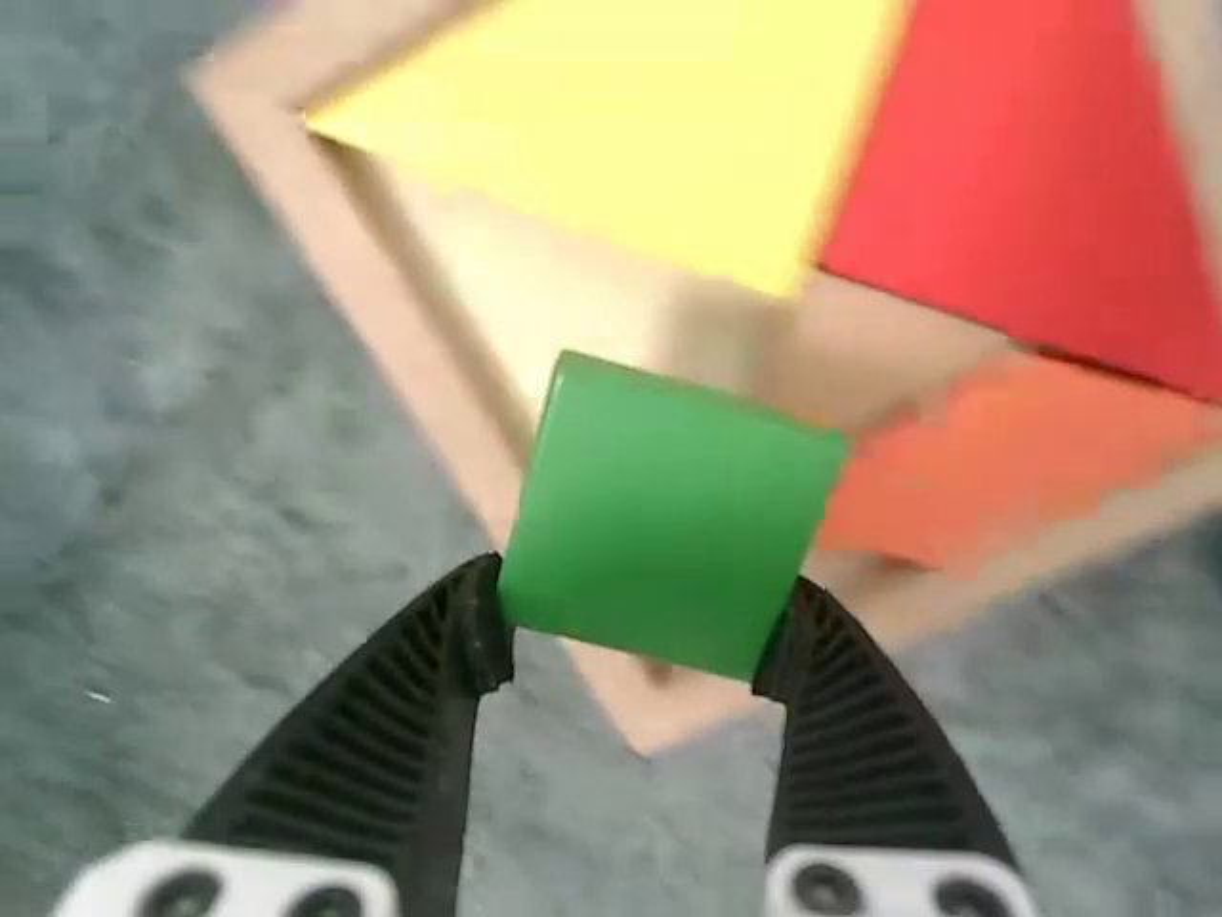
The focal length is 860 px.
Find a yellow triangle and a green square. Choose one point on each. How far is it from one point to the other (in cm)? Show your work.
Yellow triangle: pixel (684, 132), depth ~ 12.2 cm
Green square: pixel (673, 505), depth ~ 11.5 cm
Gap in the image plane ~ 5.2 cm
Depth gap = 12.2 - 11.5 = 0.7 cm
Total distance = sqrt(gap in the image plane**2 + depth gap**2) = sqrt(5.2**2 + 0.7**2) = 5.2 cm
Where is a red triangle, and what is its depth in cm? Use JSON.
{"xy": [1020, 201], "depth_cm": 12.2}
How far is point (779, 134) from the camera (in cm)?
12.1
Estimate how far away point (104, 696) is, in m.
0.160
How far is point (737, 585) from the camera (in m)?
0.119
